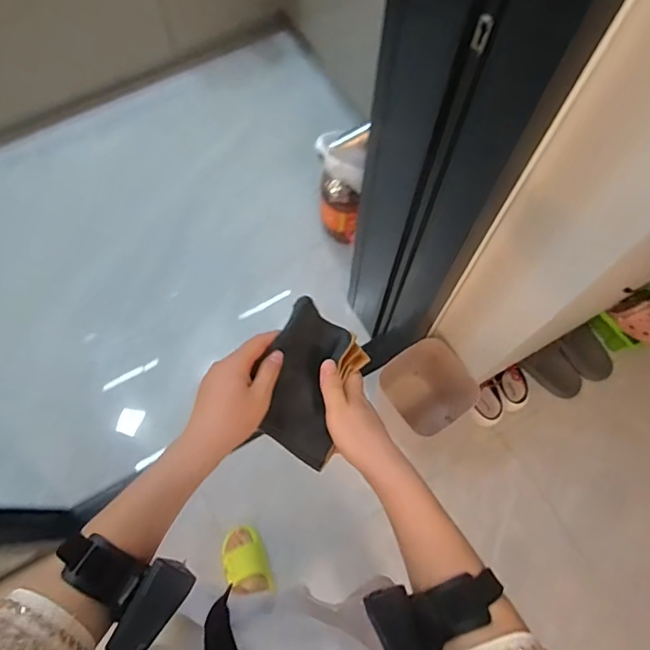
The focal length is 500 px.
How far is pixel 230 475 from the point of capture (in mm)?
1421

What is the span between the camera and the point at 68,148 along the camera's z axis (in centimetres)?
173.9

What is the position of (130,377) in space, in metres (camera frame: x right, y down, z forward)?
(-0.623, 0.167, 1.600)

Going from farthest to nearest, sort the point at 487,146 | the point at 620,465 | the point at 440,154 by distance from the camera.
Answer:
the point at 620,465
the point at 440,154
the point at 487,146

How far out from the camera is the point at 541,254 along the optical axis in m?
0.795

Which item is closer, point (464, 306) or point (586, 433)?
point (464, 306)

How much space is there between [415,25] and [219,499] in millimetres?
1224

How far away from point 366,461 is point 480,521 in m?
1.020

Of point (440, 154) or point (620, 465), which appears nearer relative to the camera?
point (440, 154)

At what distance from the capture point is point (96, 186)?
1.725 m

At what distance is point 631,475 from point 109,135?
6.638 feet

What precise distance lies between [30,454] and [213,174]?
1.055 m

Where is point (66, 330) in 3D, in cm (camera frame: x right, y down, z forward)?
(-86.4, 1.8, 166.7)

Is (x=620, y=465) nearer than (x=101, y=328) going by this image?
Yes

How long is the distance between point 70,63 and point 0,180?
0.456 m

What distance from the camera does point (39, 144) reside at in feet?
5.649

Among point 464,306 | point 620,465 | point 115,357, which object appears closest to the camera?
point 464,306

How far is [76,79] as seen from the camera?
1.705 metres

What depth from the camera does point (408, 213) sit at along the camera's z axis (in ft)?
2.989

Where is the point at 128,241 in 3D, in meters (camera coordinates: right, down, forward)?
(-0.677, -0.287, 1.715)

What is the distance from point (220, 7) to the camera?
1738 millimetres

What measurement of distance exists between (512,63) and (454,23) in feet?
0.316

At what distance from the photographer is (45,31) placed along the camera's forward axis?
154.1 cm
